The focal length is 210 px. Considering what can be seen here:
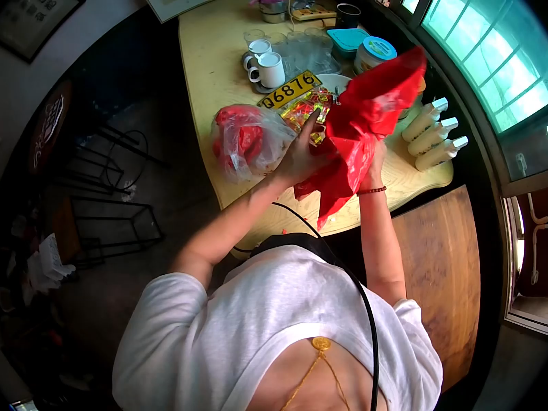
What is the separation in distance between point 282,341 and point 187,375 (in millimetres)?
98

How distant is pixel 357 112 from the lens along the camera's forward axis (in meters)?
0.289

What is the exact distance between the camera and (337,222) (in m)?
0.607

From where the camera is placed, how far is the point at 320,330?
0.673ft

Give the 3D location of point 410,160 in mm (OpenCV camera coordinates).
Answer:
(471, -153, 601)

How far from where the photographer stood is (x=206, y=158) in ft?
2.224

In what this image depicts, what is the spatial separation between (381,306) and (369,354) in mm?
74

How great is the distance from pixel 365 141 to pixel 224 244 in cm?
28.0

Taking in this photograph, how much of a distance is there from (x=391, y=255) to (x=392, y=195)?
33.2cm

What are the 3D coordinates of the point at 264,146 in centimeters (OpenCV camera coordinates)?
(-2.7, -16.7, 58.0)

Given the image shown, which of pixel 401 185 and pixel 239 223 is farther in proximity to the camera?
pixel 401 185

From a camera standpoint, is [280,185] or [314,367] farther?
[280,185]

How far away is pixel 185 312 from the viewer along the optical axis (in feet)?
0.664

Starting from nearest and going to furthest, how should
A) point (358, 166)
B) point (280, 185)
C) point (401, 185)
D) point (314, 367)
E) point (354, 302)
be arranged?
point (314, 367), point (354, 302), point (358, 166), point (280, 185), point (401, 185)

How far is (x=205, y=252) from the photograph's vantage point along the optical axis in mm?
328

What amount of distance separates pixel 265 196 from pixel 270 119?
0.854 ft

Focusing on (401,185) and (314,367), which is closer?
(314,367)

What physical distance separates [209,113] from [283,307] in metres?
0.697

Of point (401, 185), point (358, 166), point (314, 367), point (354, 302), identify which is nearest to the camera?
point (314, 367)

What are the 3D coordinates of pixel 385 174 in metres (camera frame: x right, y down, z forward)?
(0.360, -0.098, 0.604)

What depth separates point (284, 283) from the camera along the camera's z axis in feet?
0.824

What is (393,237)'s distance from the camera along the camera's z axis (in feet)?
1.113

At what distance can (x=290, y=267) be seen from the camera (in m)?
0.278
